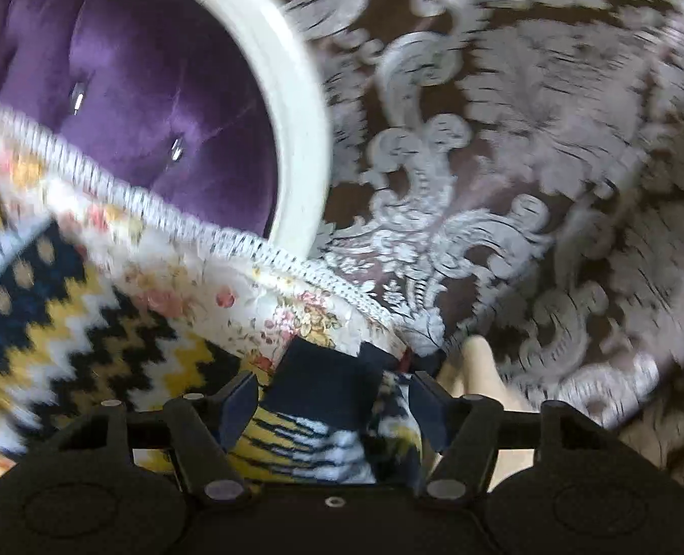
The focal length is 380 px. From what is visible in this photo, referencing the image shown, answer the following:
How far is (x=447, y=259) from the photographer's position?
0.31 meters

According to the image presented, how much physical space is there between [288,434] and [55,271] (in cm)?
14.3

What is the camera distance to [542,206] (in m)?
0.25

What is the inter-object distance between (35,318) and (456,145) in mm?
282

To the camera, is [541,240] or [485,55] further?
[541,240]

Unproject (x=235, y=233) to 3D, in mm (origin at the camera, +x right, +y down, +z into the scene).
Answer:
(-75, -31, 257)

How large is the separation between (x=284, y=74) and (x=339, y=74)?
0.153 feet

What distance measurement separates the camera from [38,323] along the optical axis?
0.415 feet

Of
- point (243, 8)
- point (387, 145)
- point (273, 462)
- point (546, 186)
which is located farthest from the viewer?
point (387, 145)

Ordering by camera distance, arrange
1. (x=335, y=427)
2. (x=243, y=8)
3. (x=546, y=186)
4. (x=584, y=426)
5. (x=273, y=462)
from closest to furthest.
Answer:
(x=584, y=426)
(x=273, y=462)
(x=335, y=427)
(x=243, y=8)
(x=546, y=186)

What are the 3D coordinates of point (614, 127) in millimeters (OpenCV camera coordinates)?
(194, -110, 201)

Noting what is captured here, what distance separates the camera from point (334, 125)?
0.896 feet

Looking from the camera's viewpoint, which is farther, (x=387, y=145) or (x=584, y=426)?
(x=387, y=145)

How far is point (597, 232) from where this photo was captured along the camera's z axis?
0.849ft

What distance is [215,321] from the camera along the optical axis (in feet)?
0.66

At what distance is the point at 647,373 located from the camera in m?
0.23

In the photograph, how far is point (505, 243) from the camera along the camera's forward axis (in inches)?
11.10

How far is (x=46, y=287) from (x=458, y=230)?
28.1 centimetres

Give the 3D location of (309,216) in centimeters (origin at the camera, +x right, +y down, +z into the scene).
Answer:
(-2.6, -4.9, 29.9)

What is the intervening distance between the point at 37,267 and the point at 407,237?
0.26 meters

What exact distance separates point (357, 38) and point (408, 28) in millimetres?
40

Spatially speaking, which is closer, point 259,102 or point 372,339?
point 259,102

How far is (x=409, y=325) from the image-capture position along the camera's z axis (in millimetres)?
332
